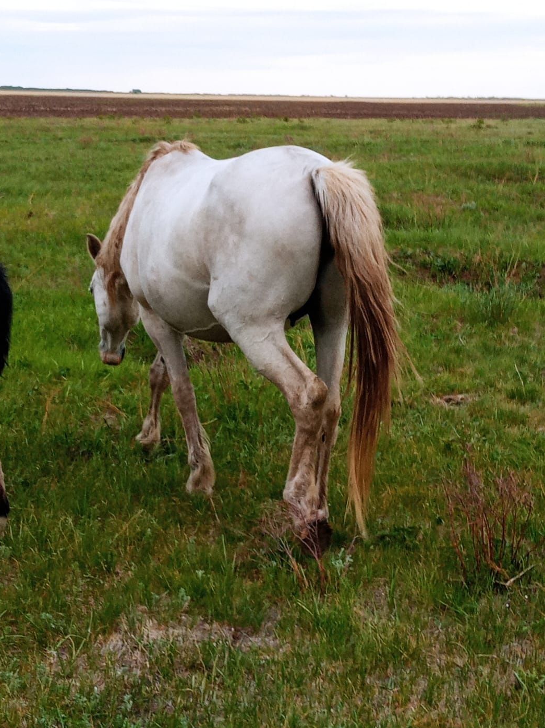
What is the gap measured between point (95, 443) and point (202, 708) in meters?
2.93

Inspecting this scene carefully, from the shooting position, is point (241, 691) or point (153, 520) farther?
point (153, 520)

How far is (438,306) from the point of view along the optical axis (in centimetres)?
825

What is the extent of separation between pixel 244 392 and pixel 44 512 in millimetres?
2116

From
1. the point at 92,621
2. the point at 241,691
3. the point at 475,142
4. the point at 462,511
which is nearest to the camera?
the point at 241,691

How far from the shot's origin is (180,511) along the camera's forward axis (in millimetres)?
4560

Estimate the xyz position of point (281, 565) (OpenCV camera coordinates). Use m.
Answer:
(0.04, 0.95, 3.77)

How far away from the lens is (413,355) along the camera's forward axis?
714 centimetres

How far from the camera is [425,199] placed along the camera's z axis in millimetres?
13056

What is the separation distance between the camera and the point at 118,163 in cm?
1808

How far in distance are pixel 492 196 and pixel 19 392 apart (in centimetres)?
962

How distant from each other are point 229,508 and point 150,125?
30934 millimetres

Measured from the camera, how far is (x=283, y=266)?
3.66m

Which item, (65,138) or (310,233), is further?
(65,138)

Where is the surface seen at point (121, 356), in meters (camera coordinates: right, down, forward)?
(-1.17, -0.05, 6.10)

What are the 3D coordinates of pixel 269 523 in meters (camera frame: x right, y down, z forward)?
(-0.01, 0.78, 3.88)

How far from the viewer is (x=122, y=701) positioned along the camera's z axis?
285 cm

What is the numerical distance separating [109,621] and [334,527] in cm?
134

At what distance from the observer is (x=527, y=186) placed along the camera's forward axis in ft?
47.0

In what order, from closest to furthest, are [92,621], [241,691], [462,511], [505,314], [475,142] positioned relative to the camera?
1. [241,691]
2. [92,621]
3. [462,511]
4. [505,314]
5. [475,142]

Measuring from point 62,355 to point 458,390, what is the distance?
11.4 ft

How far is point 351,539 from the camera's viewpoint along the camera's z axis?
4.13m

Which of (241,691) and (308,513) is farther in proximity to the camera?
(308,513)
